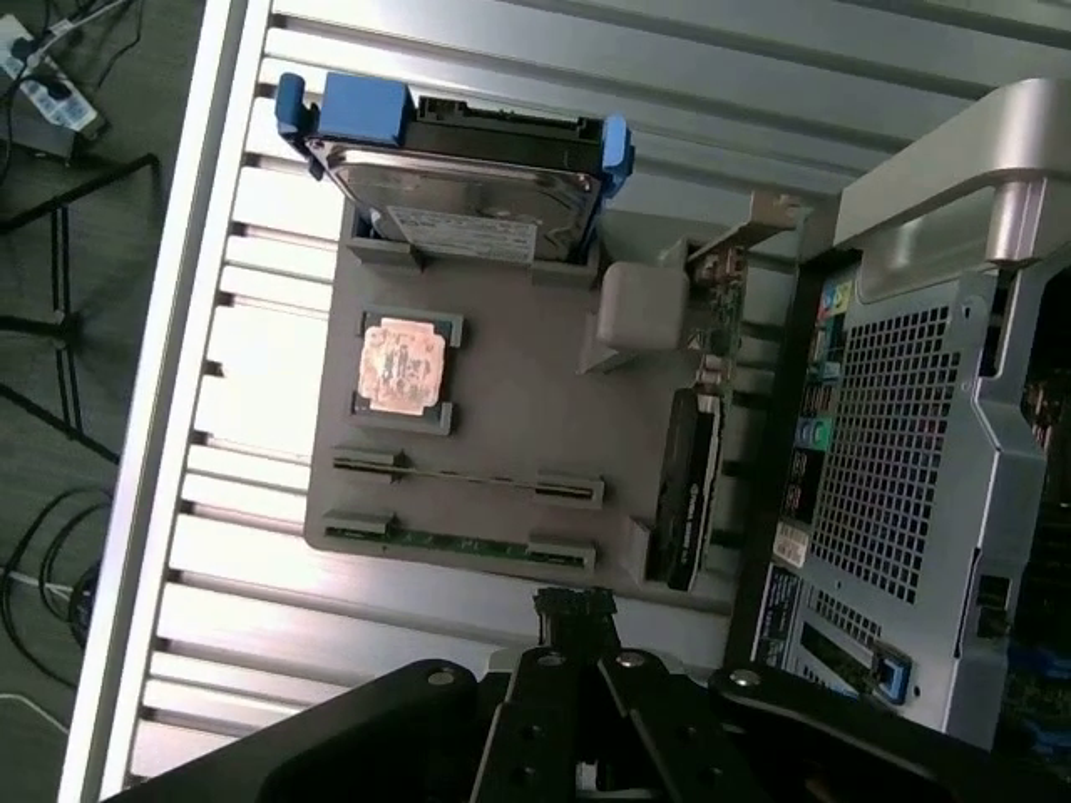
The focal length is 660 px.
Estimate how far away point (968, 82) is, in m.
0.377
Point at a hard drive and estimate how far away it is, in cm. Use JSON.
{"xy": [444, 176], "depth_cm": 22.5}
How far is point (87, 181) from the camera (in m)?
1.182
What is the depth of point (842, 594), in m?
0.280
